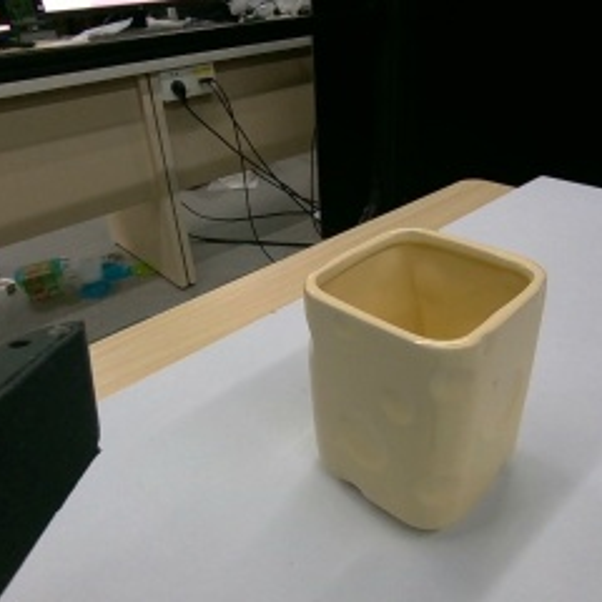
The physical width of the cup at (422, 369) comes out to 94mm.
